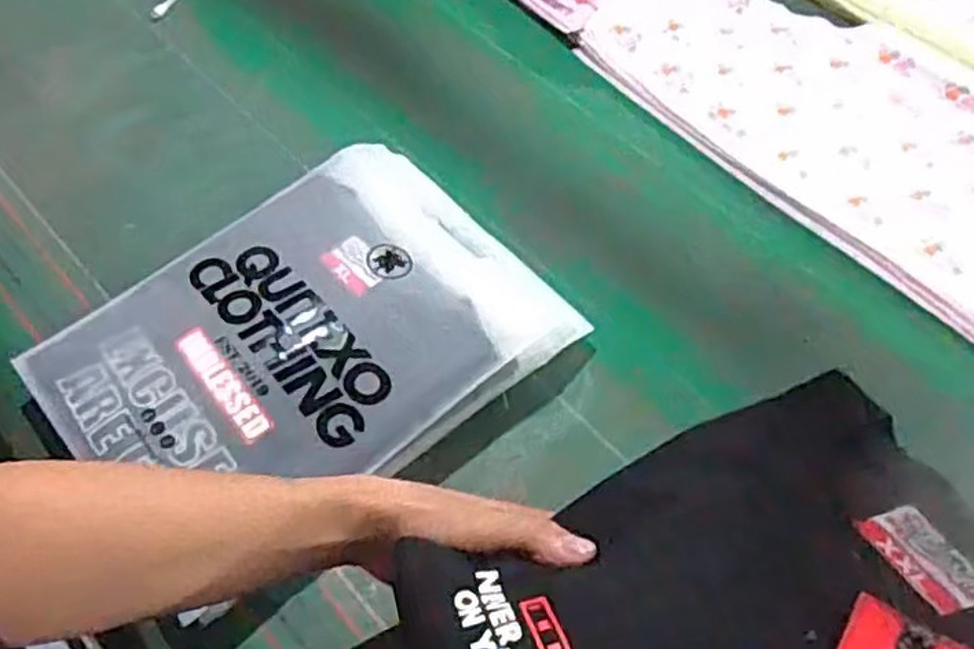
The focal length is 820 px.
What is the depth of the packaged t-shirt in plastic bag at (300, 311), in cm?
63.9
